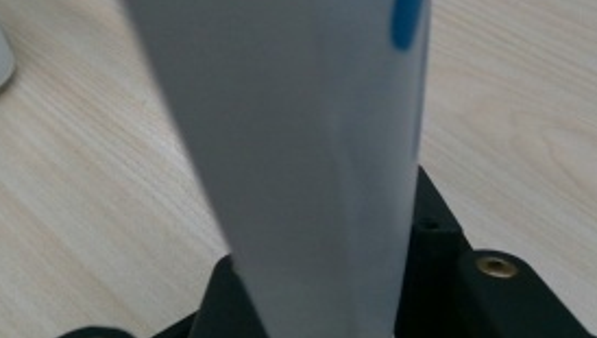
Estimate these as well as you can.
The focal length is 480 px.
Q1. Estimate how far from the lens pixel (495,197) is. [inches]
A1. 6.5 in.

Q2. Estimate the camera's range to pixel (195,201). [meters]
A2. 0.158 m.

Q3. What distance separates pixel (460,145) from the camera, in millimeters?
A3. 178 mm.

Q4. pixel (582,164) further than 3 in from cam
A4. Yes.

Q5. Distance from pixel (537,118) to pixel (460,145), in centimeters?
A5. 3.8 cm.

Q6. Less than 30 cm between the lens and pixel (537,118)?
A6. Yes.

